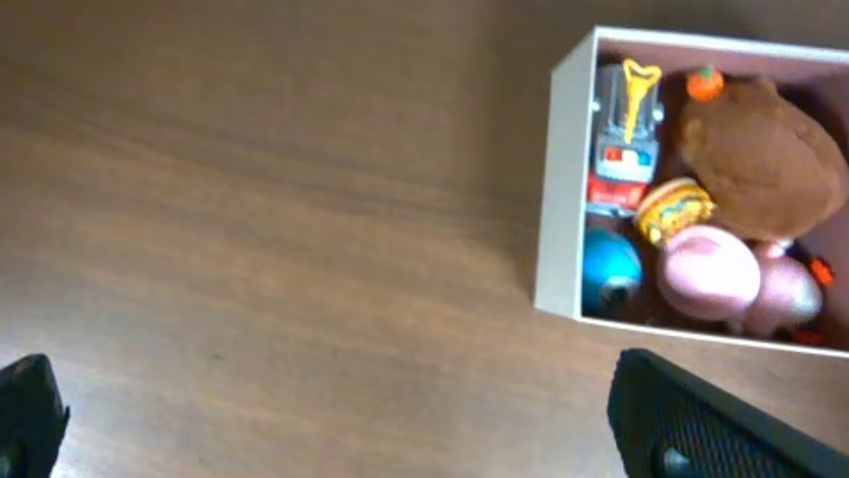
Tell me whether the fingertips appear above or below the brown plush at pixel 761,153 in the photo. Below.
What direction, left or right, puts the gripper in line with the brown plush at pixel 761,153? right
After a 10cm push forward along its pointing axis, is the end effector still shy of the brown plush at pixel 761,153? Yes.
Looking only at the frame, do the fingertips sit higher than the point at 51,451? Yes.
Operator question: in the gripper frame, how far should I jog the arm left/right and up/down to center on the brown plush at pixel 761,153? 27.4cm right / 7.7cm down.
